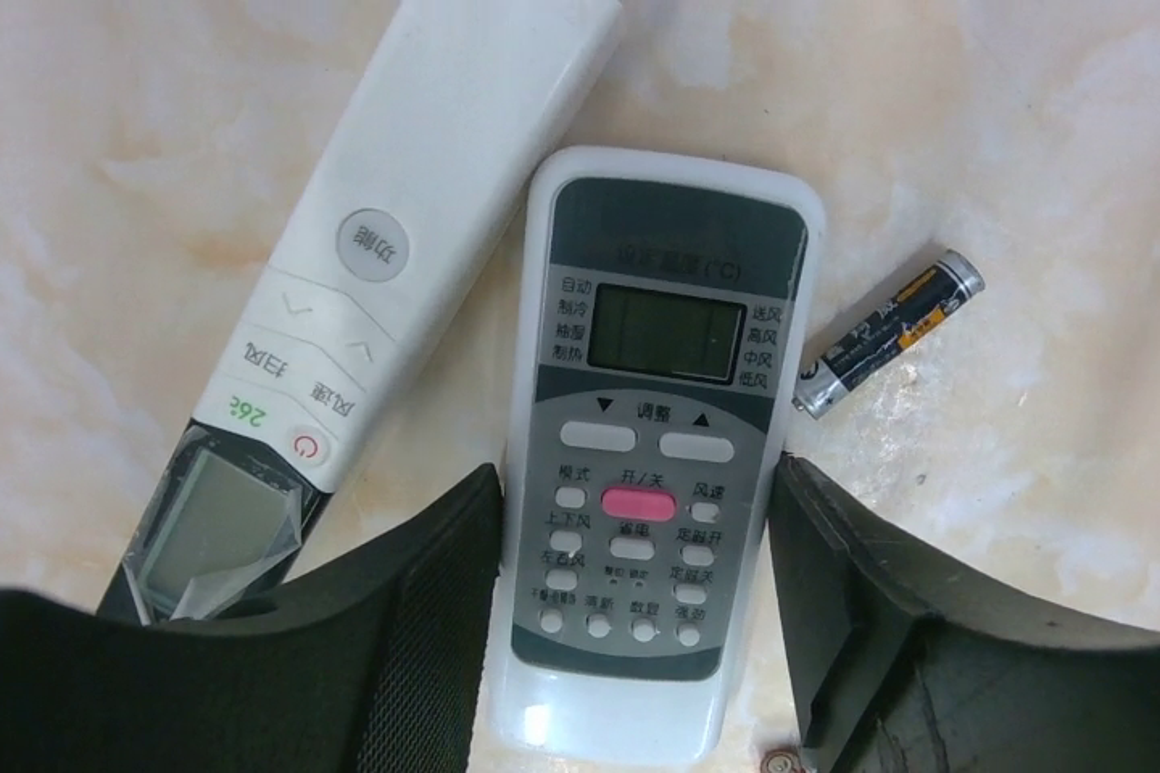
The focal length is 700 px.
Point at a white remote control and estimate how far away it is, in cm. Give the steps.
Pixel: (675, 240)
Opposite edges: (509, 441), (771, 476)
Apparent size = sqrt((771 - 509)**2 + (476 - 441)**2) = 264 px
True size ~ 5.1 cm
Distance = focal length * true size / apparent size = 700 * 5.1 / 264 = 13.5 cm
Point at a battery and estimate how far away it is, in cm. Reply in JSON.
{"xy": [944, 285], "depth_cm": 13.3}
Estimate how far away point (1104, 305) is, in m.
0.14
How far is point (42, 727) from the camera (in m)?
0.03
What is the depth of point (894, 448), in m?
0.15
